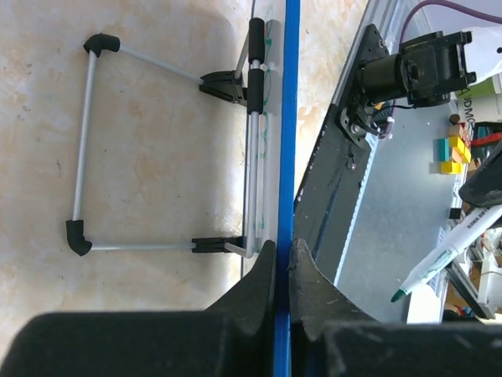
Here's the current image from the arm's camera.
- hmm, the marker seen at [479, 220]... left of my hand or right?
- Right
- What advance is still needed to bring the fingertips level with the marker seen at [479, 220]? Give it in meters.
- 0.014 meters
